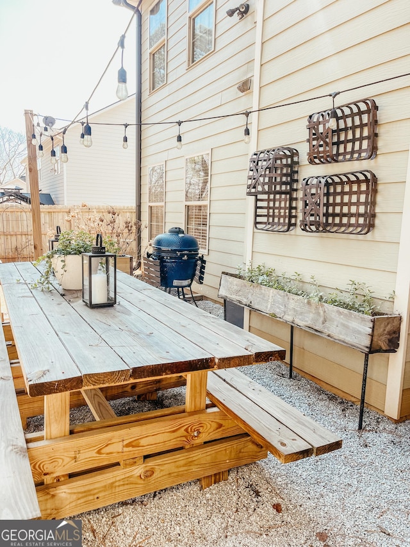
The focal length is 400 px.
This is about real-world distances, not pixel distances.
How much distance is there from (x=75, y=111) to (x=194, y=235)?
665 inches

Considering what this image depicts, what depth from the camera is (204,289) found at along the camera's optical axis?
559cm

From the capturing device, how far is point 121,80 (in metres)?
2.70

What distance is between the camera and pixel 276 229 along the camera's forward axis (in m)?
3.41

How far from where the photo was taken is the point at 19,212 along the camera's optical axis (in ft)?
27.9

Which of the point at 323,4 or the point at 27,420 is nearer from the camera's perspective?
the point at 27,420

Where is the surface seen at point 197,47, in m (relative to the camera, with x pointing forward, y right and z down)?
(5.50, -0.10, -3.11)

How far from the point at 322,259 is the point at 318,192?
513mm

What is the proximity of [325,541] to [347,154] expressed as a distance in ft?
7.22

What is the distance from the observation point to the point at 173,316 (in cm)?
207

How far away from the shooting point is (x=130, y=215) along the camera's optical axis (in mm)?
9391

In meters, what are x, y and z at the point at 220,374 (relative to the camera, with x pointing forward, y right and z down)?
(2.21, 0.09, 0.56)

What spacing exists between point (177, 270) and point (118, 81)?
7.54 ft

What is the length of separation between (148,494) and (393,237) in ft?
6.45

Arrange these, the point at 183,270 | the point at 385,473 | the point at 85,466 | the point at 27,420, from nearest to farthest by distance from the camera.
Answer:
the point at 85,466, the point at 385,473, the point at 27,420, the point at 183,270

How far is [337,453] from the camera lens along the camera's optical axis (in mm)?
2217

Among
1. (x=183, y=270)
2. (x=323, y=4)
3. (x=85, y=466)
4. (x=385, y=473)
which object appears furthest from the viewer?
(x=183, y=270)

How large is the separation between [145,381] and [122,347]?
1.11 m

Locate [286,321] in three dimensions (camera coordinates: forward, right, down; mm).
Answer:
(3002, 610, 362)

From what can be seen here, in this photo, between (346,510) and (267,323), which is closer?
(346,510)

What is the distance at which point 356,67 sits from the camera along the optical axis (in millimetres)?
2646

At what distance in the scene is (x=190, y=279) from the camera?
4773 millimetres

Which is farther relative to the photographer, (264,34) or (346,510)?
(264,34)
